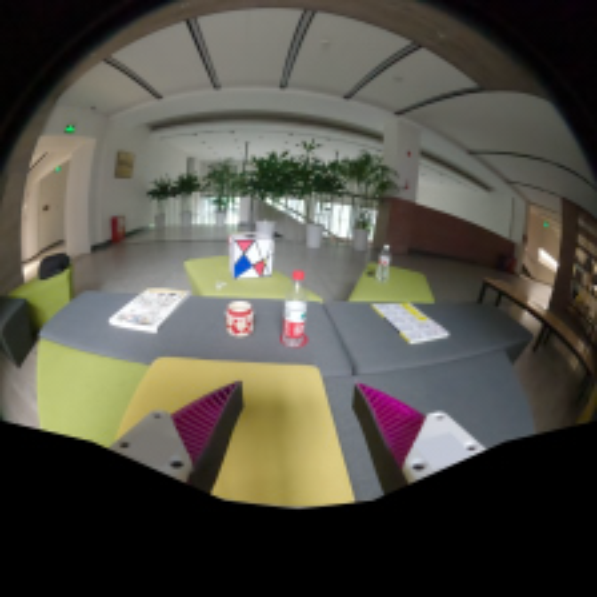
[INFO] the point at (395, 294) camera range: 122 cm
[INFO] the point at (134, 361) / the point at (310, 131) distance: 653 cm
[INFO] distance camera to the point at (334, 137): 531 cm
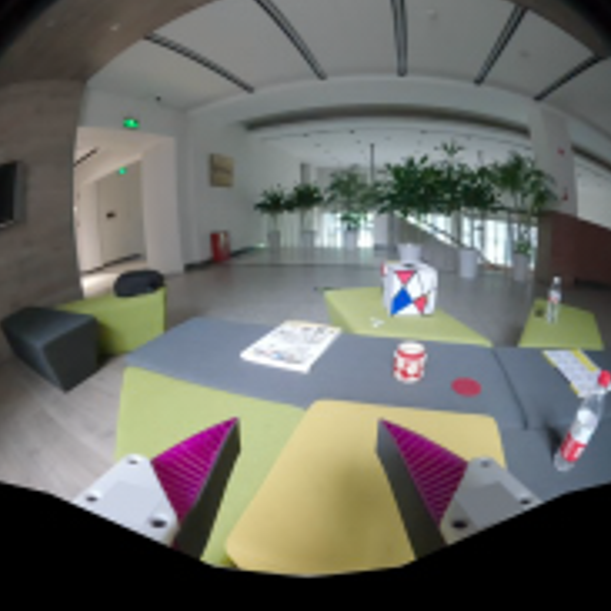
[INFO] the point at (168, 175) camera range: 427 cm
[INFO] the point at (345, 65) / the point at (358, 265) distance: 323 cm
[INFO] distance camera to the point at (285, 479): 45 cm
